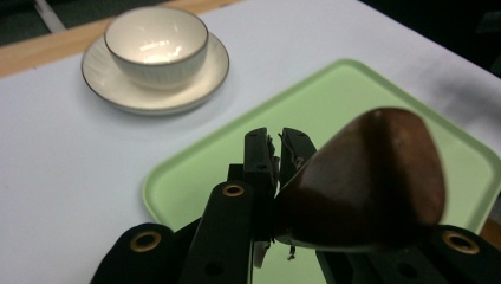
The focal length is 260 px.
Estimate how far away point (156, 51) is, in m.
0.34
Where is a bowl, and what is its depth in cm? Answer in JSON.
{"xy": [155, 36], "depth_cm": 33.2}
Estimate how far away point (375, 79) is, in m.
0.40
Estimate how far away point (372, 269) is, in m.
0.05
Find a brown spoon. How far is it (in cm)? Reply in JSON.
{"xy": [359, 204], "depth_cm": 4.8}
